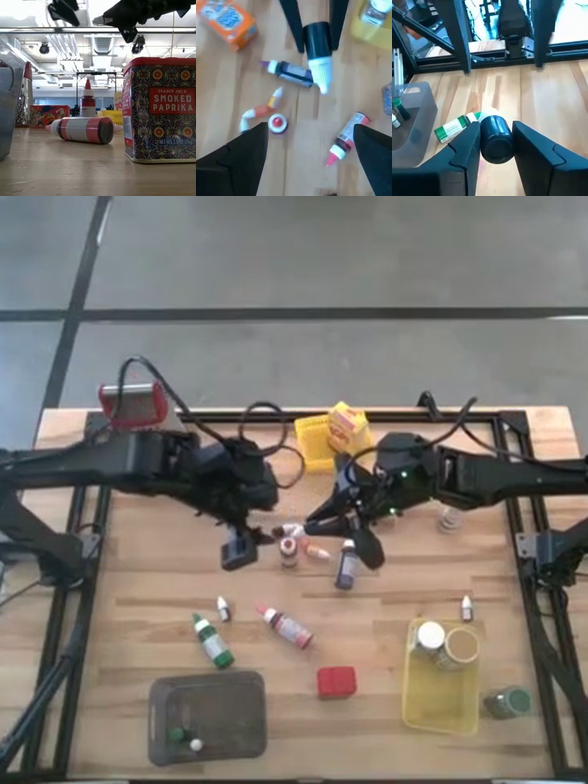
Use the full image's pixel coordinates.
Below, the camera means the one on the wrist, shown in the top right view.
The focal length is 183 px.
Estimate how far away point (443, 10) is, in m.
0.130
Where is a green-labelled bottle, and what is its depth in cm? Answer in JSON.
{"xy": [453, 128], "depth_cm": 40.5}
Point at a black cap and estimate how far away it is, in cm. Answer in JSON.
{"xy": [496, 139], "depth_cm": 8.9}
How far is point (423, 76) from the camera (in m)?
0.634
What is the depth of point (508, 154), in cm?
9.2
